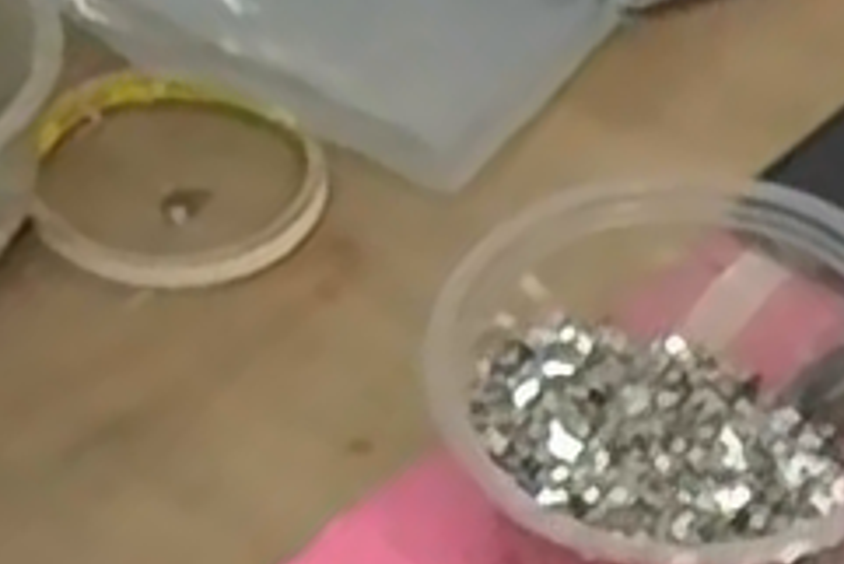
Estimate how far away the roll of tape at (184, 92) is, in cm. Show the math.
Opposite edges: (32, 187), (330, 187)
Physical size ≈ 8.3 cm
Apparent size = 330 − 32 = 298 px
Focal length ≈ 2130 px
Depth = focal length × physical size ÷ apparent size = 2130 × 8.3 ÷ 298 = 59.3 cm
